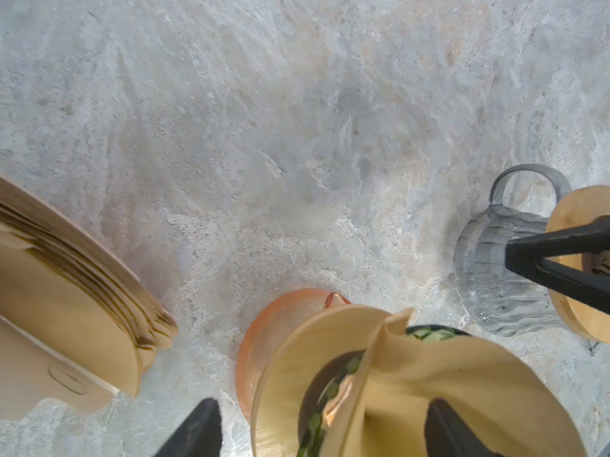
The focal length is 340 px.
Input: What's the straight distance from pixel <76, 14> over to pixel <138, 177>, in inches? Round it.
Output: 4 in.
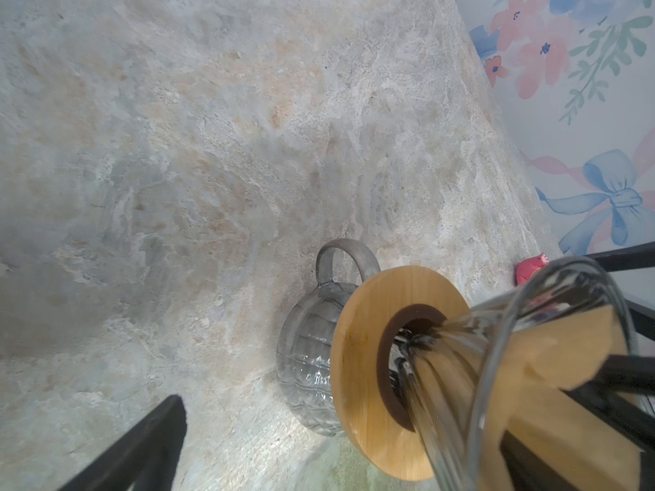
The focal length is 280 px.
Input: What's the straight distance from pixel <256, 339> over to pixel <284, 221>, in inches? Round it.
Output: 4 in.
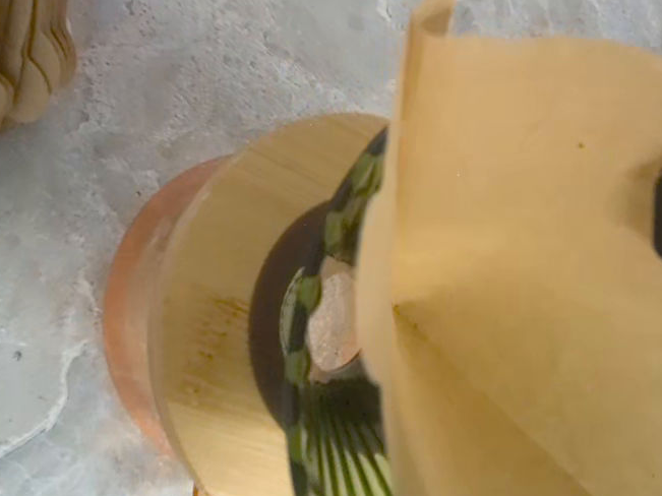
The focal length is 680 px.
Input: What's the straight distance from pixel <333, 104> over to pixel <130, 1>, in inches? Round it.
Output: 3 in.
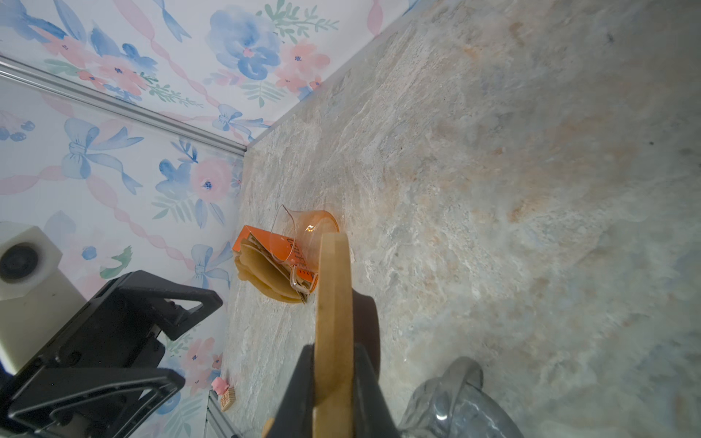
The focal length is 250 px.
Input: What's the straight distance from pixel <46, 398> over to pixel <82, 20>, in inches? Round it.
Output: 24 in.
